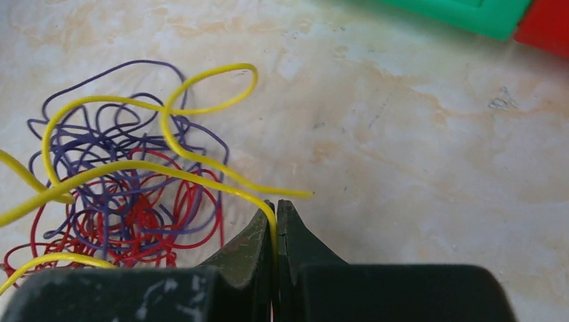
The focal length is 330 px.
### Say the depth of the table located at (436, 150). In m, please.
~0.157 meters

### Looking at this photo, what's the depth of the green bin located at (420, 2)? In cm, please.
~14.4 centimeters

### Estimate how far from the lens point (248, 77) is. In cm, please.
~19.8 centimeters

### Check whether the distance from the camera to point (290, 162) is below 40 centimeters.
yes

